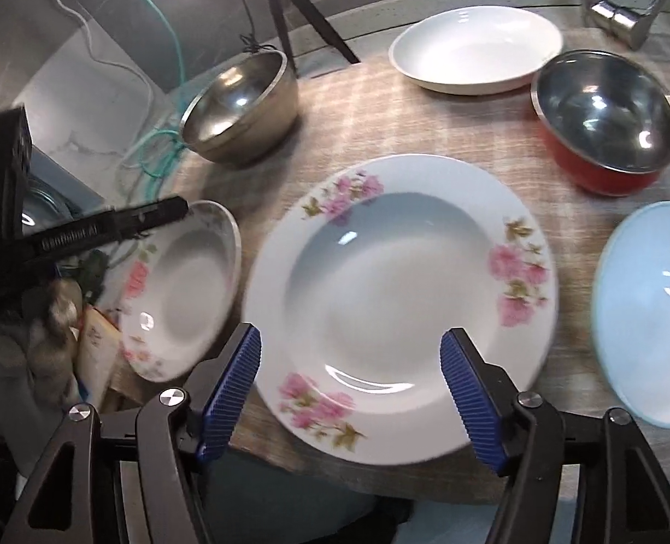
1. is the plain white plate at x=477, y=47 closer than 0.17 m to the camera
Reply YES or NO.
NO
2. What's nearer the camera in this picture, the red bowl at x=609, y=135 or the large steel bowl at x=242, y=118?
red bowl
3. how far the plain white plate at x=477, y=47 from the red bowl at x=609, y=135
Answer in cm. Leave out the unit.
19.2
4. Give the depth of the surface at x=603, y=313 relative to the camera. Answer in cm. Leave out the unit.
11.2
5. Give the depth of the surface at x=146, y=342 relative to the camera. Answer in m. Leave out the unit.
0.296
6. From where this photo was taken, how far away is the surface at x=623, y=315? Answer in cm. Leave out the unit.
12.8
